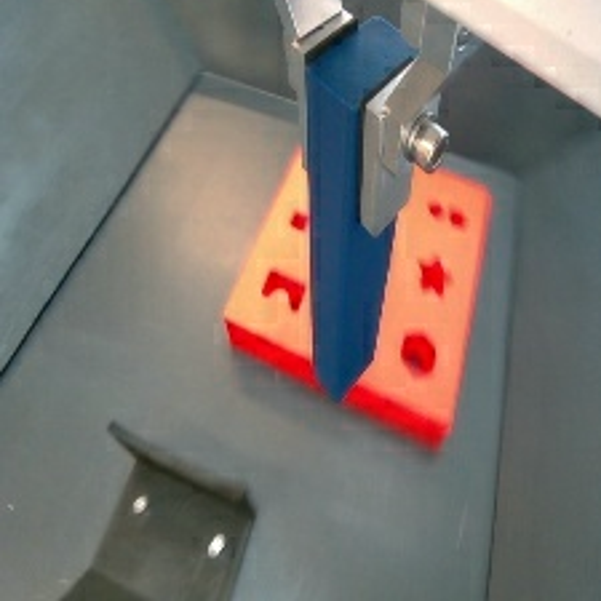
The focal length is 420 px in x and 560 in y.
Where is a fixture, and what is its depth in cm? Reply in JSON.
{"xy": [166, 519], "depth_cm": 36.7}
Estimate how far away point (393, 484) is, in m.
0.395
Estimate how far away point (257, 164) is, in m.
0.565
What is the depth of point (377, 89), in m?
0.120
